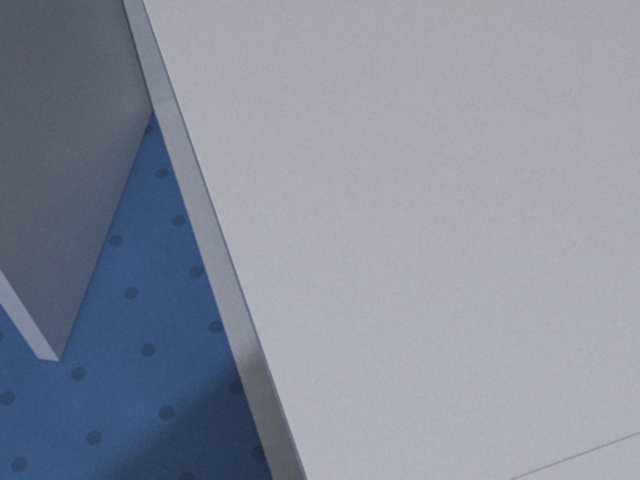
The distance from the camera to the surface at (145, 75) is 0.614 metres.
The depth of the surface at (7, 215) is 0.447 metres.
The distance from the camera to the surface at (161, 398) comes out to 0.525 metres.
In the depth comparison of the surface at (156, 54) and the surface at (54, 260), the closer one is the surface at (54, 260).
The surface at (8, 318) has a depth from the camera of 0.559 metres.
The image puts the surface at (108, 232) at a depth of 0.594 metres.
